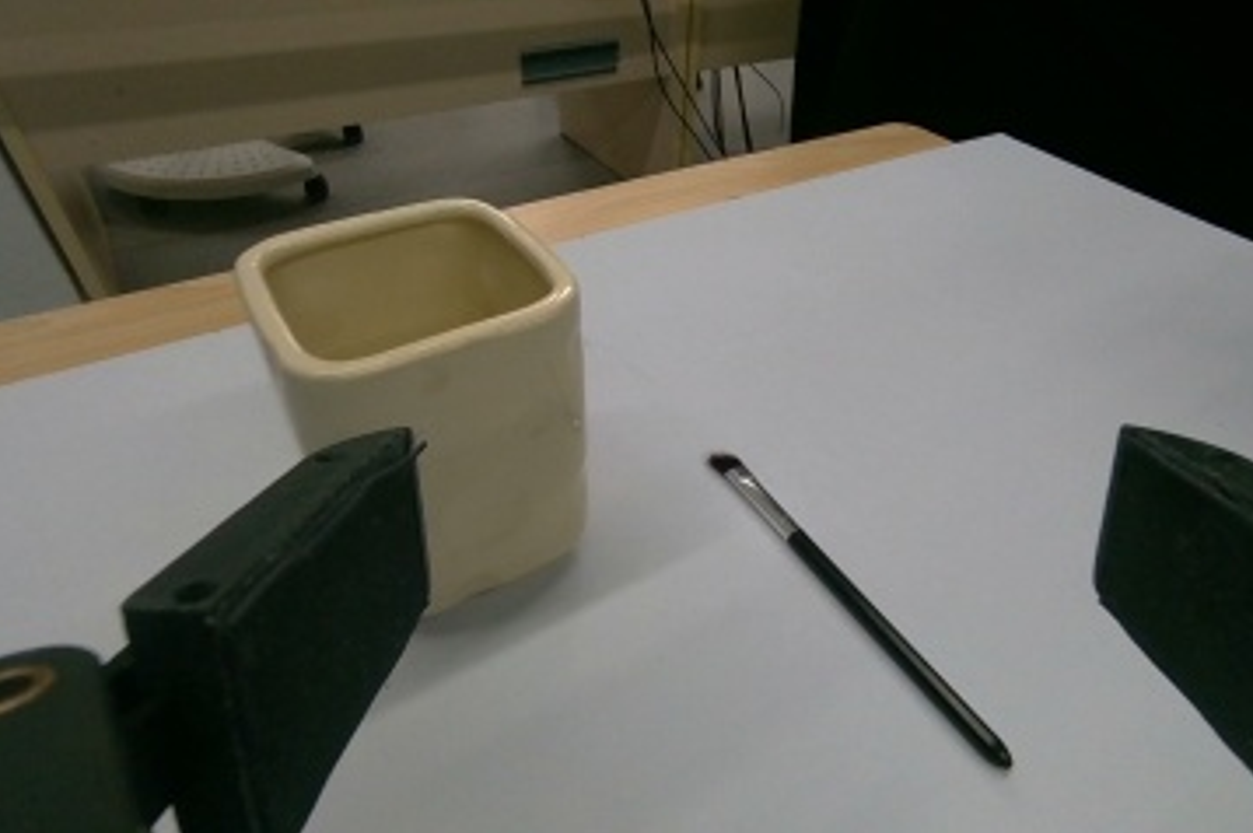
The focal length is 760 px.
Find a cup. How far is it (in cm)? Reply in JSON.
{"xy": [421, 379], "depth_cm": 19.0}
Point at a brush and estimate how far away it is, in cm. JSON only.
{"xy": [859, 610], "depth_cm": 25.9}
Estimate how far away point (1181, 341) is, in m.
0.41
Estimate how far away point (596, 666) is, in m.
0.24
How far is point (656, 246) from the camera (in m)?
0.45
